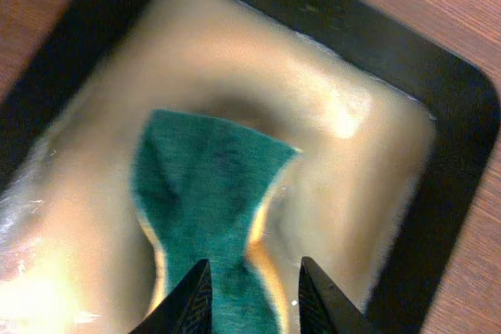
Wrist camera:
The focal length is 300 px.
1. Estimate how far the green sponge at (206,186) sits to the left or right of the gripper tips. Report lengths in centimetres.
left by 2.0 cm
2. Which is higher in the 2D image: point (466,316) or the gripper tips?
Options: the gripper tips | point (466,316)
the gripper tips
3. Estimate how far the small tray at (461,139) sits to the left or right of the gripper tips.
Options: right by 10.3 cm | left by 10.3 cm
right by 10.3 cm
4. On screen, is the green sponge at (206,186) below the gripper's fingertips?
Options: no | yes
no
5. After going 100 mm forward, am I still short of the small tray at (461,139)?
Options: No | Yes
No
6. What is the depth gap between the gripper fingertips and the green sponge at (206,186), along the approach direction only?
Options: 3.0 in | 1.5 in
1.5 in
